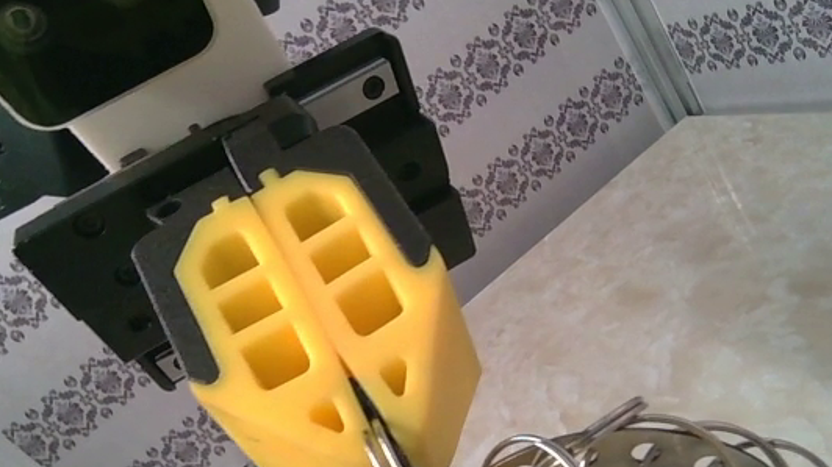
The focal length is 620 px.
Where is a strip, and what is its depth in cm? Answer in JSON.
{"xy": [515, 177], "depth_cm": 79.3}
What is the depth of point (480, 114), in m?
0.761
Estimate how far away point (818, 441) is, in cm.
35.4
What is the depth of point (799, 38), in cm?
60.4
